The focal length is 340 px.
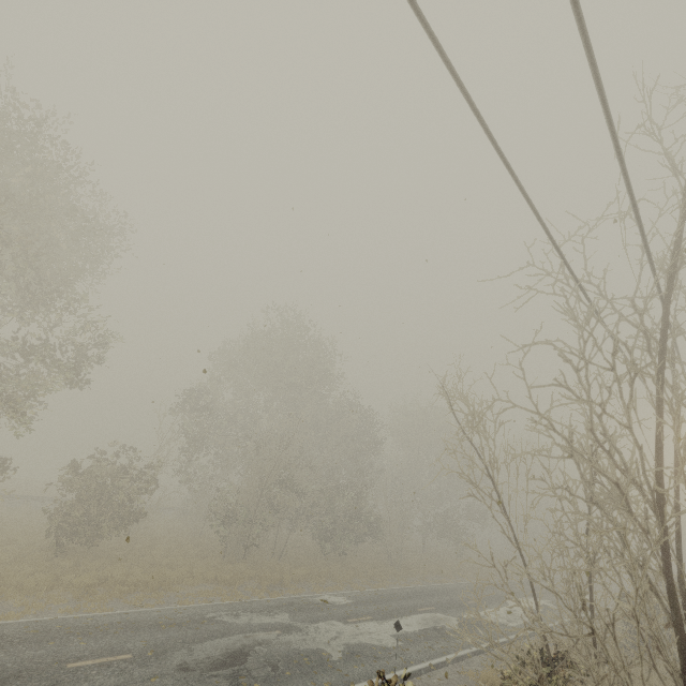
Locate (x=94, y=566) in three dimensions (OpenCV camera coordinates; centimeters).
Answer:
(-1204, 1084, 1664)

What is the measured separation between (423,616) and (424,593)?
200 inches

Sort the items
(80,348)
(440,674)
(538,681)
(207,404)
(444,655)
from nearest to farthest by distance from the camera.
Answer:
(538,681) → (440,674) → (444,655) → (80,348) → (207,404)

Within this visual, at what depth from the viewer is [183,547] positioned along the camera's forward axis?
22.4m

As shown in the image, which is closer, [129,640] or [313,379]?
[129,640]

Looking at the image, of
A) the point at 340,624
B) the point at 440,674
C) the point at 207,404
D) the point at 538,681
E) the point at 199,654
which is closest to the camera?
the point at 538,681

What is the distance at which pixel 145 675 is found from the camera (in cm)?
873

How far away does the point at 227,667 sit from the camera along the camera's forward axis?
971cm

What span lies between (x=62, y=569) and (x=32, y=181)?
16.8m

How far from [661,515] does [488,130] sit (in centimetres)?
757

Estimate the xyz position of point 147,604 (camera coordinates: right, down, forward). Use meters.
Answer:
(-7.63, 10.18, 13.38)

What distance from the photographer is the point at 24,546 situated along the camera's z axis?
703 inches

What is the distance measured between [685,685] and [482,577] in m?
29.9

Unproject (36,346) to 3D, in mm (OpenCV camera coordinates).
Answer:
(-12344, 151, 13836)

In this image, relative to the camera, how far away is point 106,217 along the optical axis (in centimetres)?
2059

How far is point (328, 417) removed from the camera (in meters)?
28.8

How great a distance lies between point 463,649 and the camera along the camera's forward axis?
13.9 metres

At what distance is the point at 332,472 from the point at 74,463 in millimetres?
17525

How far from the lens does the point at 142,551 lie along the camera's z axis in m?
20.2

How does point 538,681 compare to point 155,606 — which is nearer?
point 538,681

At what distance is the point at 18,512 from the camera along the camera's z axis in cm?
2473
